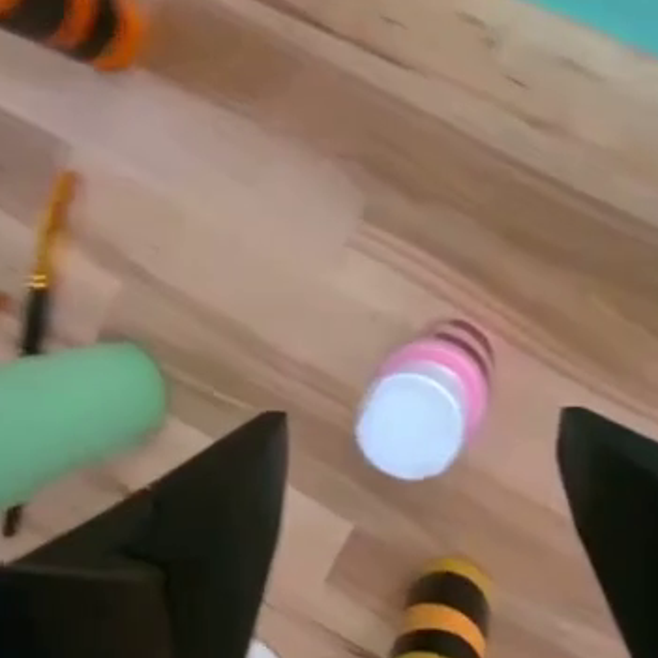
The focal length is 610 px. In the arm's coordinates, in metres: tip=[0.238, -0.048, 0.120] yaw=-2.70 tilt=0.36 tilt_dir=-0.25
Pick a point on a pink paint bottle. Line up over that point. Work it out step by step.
Pink paint bottle: at (424, 407)
Spot straight below the gripper: (462, 388)
Gap right in the image ≈ -0.008 m
Gap up in the image ≈ -0.004 m
Image right, in the arm's axes = (cos(yaw), sin(yaw)) = (cos(-2.70), sin(-2.70)) = (-0.904, -0.427)
Image up, in the arm's axes = (-sin(yaw), cos(yaw)) = (0.427, -0.904)
Move = gap right · image right + gap up · image up = -0.008 · (-0.904, -0.427) + (-0.004) · (0.427, -0.904) = (0.006, 0.007) m
New position = tip + move = (0.238, -0.048) + (0.006, 0.007) = (0.244, -0.041) m
Length of the move = √(0.006² + 0.007²) = 0.009 m
Already lined up (within 0.02 m)? 0.009 < 0.02, so yes
